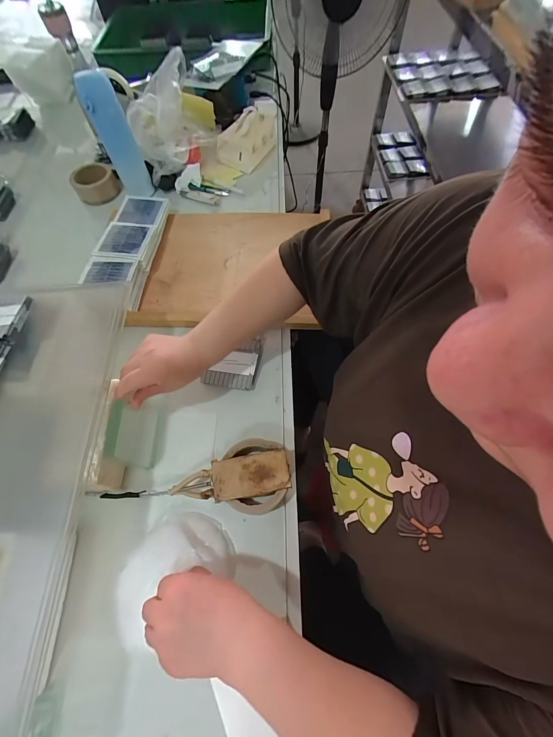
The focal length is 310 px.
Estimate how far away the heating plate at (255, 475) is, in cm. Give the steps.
Edges: (212, 483), (289, 468)
Physical size ≈ 10.3 cm
Apparent size = sqrt((289 - 212)^2 + (483 - 468)^2) = 78 px
Depth = focal length * physical size / apparent size = 310 * 10.3 / 78 = 40.9 cm
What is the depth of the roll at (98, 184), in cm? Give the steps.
Edges: (83, 165), (108, 203)
Physical size ≈ 10.9 cm
Apparent size = sqrt((108 - 83)^2 + (203 - 165)^2) = 45 px
Depth = focal length * physical size / apparent size = 310 * 10.9 / 45 = 75.1 cm
